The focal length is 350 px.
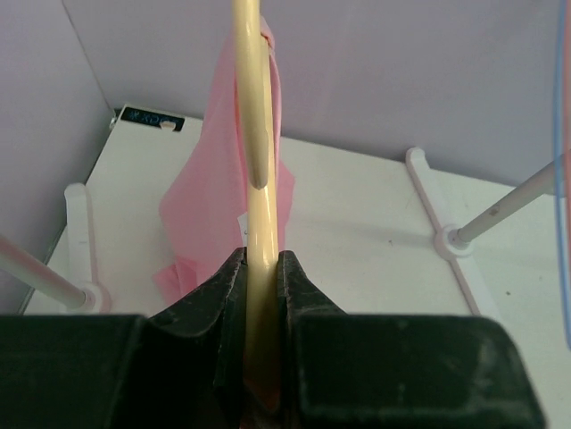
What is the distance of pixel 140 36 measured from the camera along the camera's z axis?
0.51 metres

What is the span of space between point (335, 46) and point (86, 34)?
1.209 feet

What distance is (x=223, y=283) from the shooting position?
103mm

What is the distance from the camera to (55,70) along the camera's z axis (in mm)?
483

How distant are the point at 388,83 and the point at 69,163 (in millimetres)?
519

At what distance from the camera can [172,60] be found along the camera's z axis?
54.5cm

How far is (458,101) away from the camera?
0.54m

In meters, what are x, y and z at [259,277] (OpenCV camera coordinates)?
(-0.007, 0.021, 0.125)

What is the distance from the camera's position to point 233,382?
0.09 meters

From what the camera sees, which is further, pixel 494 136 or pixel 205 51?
pixel 494 136

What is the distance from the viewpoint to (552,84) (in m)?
0.48

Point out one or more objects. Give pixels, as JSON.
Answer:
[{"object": "hanger", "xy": [252, 107]}]

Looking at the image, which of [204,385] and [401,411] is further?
[204,385]

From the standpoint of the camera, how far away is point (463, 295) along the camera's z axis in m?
0.56

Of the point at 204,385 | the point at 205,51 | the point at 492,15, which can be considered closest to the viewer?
the point at 204,385

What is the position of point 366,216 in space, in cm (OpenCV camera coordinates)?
(15.0, -0.2, 59.9)

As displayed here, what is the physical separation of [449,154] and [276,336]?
2.085ft

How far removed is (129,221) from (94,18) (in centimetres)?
29.5
